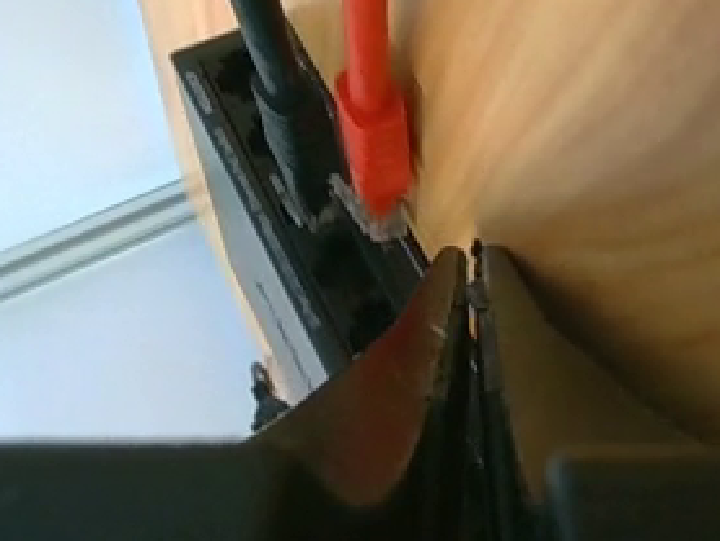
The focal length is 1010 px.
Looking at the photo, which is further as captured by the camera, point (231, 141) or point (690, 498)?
point (231, 141)

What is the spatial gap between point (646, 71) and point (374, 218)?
0.092m

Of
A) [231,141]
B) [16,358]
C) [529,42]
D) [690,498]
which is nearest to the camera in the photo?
[690,498]

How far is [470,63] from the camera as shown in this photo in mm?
124

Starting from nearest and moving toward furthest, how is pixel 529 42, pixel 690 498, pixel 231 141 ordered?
1. pixel 690 498
2. pixel 529 42
3. pixel 231 141

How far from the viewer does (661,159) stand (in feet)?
0.292

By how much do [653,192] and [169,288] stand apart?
793 mm

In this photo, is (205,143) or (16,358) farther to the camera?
(16,358)

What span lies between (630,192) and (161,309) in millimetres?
787

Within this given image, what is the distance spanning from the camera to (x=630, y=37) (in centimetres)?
8.4

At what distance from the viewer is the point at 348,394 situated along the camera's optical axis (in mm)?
95

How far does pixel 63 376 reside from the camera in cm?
84.3

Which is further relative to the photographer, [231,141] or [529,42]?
[231,141]

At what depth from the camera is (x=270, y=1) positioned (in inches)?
5.31

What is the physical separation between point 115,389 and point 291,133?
2.354 feet

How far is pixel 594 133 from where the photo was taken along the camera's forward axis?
10.0cm

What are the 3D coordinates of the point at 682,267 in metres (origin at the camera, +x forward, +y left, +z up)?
(0.094, -0.031, 0.000)

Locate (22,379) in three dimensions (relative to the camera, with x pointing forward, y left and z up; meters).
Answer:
(0.840, 0.262, -0.082)

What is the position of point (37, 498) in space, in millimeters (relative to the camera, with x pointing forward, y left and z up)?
(36, 11, -7)

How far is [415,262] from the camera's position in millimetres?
185

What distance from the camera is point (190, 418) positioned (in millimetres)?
844
